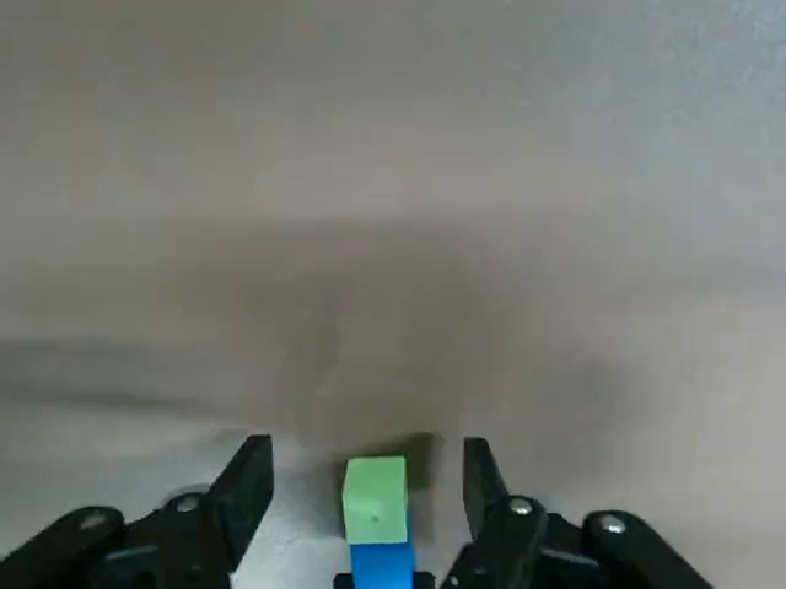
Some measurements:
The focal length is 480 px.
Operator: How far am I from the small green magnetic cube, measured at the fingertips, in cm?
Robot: 1.1 centimetres
